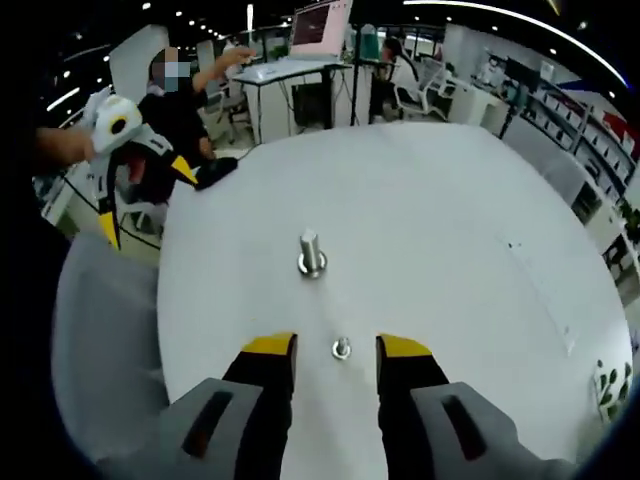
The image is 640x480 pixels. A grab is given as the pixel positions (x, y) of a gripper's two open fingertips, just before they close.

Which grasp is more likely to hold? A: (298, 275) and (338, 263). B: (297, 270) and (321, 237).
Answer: B

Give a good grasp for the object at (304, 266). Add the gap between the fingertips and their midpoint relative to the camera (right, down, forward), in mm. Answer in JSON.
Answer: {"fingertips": [[288, 254], [334, 253]], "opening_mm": 52, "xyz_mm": [-18, 11, 239]}

